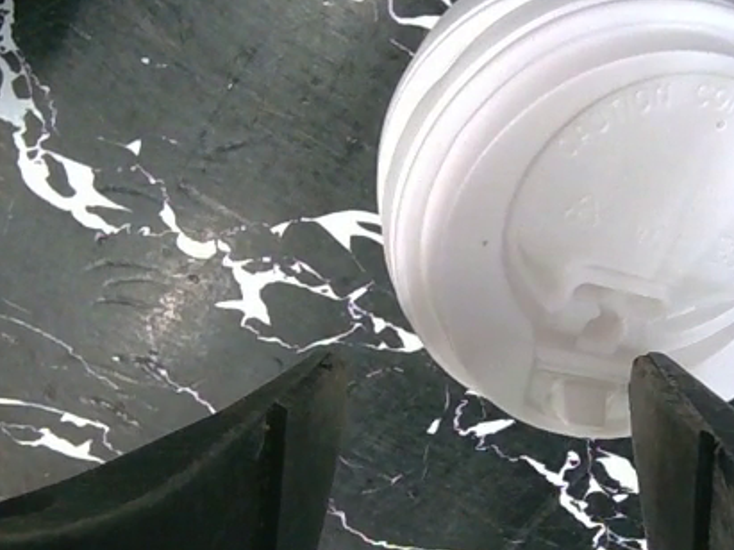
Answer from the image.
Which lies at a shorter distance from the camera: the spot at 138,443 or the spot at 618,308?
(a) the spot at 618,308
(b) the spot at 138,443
a
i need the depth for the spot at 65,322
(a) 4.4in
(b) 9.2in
b
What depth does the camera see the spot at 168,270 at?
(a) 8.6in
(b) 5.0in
a
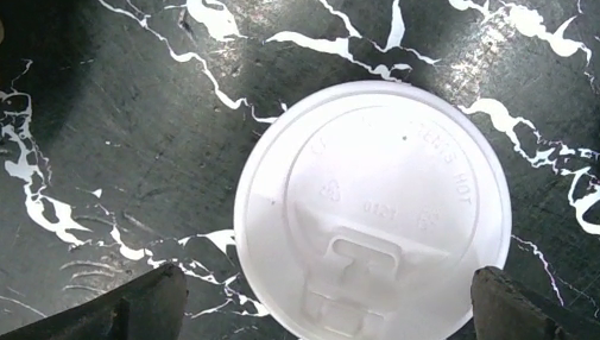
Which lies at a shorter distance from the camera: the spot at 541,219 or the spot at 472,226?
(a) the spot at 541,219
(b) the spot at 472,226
b
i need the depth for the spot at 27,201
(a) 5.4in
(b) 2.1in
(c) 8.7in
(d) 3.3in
c
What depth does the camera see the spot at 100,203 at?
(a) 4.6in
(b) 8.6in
b
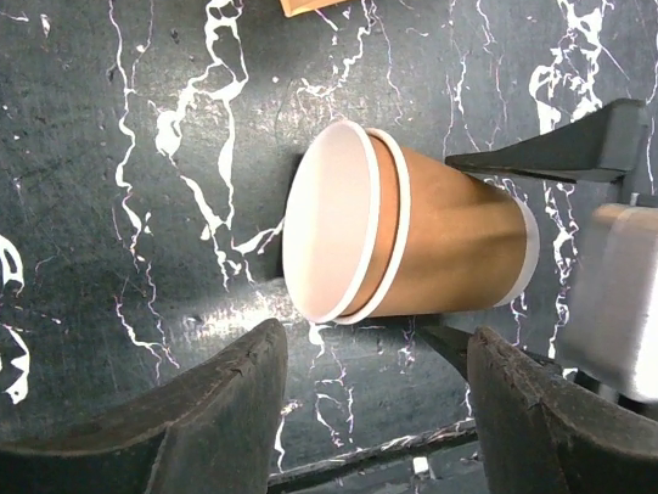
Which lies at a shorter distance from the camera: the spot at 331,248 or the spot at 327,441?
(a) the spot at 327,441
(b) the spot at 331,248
b
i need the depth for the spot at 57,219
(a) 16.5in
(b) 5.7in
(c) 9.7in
c
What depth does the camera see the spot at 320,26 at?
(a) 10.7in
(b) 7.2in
a
